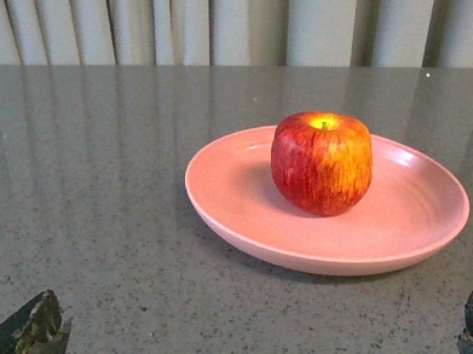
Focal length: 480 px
is the plate seen at (411, 212) to the right of the robot's gripper?
a. No b. Yes
=> b.
Consider the plate seen at (411, 212). Is the apple to its right or its left in the image?
a. right b. left
=> b.
Picture-wise, does getting the apple to the plate seen at (411, 212) require moving it down or up?
a. up b. down
=> b.
